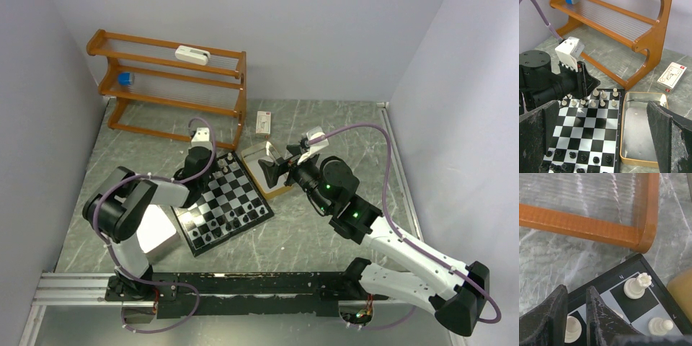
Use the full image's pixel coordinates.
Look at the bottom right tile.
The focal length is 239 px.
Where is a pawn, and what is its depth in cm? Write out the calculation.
Pixel: (572, 328)
Endpoints: (572, 342), (575, 317)
Span in the image = sqrt((575 - 572)^2 + (342 - 317)^2) = 25 px
True span: about 1.9 cm
Distance from the camera = focal length * true span / span in the image = 239 * 1.9 / 25 = 18.2 cm
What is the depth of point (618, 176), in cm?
26.6
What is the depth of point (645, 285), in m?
0.18
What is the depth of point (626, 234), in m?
0.21
